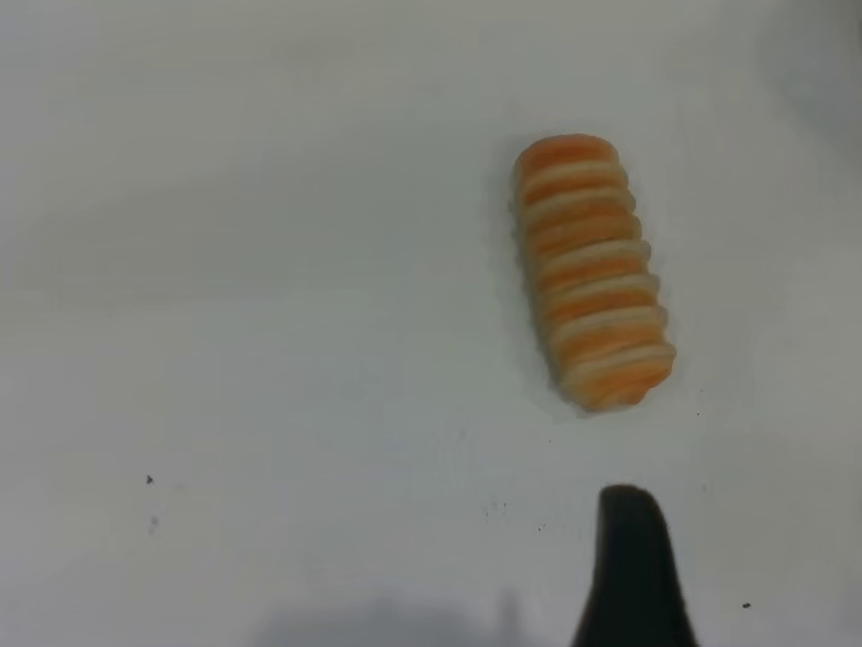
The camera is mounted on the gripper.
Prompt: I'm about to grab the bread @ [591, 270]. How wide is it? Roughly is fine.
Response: approx. 6 centimeters

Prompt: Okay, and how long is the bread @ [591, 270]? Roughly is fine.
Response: approx. 15 centimeters

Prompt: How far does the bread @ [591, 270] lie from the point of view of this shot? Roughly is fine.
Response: approx. 46 centimeters

